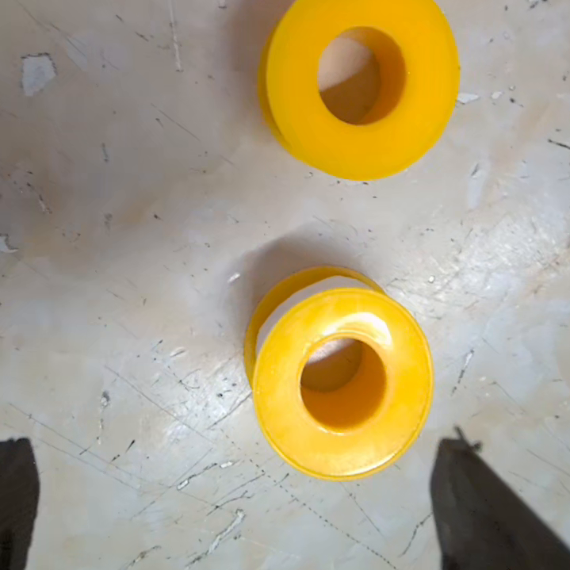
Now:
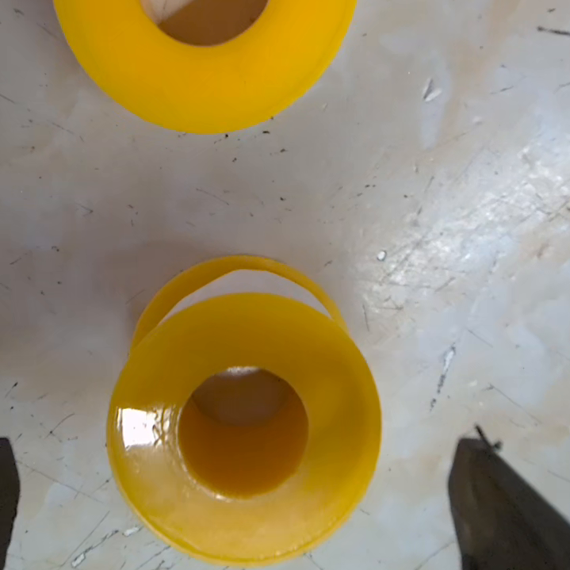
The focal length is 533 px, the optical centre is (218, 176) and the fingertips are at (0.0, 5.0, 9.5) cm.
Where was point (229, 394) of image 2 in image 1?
[330, 360]
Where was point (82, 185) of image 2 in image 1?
[234, 202]
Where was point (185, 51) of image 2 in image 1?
[343, 127]
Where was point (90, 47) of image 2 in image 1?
[284, 112]
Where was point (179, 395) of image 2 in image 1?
[305, 354]
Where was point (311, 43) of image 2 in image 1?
[421, 134]
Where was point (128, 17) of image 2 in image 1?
[312, 100]
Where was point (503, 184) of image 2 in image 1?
[516, 240]
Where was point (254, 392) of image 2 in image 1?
[345, 361]
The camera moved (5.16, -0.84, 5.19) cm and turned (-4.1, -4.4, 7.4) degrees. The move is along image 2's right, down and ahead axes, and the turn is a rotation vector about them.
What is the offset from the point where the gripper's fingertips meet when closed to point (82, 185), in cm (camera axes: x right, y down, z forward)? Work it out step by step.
Match in image 1: (234, 202)
Lens distortion: small
Without the rotation = (234, 202) rotated by (4.1, 4.4, -7.4) degrees = (276, 159)
Shift in x = 276 - 82 = 194 px
Pixels from centre = 276 - 218 = 58 px
Depth = (focal length * move right - pixels from centre * move ahead) / shift = (533 * 5.16 - 58 * 5.19) / 194 = (2750.28 - 301.02) / 194 = 2449.26 / 194 = 12.6 cm
Right of the camera = (x - centre x) * depth / focal length = (82 - 218) * 12.6 / 533 = -3.2 cm
Down from the camera = (y - centre y) * depth / focal length = (185 - 176) * 12.6 / 533 = 0.2 cm
From the fingertips = (right, down, depth) - fingertips = (-3.2, 0.2, 12.6) - (0.0, 5.0, 9.5) = (-3.2, -4.8, 3.1) cm
Between the fingers? no
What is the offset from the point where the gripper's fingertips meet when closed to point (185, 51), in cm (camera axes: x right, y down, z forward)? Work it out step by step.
Match in image 1: (343, 127)
Lens distortion: small
Without the rotation = (343, 127) rotated by (4.1, 4.4, -7.4) degrees = (378, 68)
Shift in x = 378 - 185 = 193 px
Pixels from centre = 378 - 218 = 160 px
Depth = (focal length * move right - pixels from centre * move ahead) / shift = (533 * 5.16 - 160 * 5.19) / 193 = (2750.28 - 830.4) / 193 = 1919.88 / 193 = 9.9 cm
Right of the camera = (x - centre x) * depth / focal length = (185 - 218) * 9.9 / 533 = -0.6 cm
Down from the camera = (y - centre y) * depth / focal length = (51 - 176) * 9.9 / 533 = -2.3 cm
From the fingertips = (right, down, depth) - fingertips = (-0.6, -2.3, 9.9) - (0.0, 5.0, 9.5) = (-0.6, -7.3, 0.4) cm
Between the fingers? no
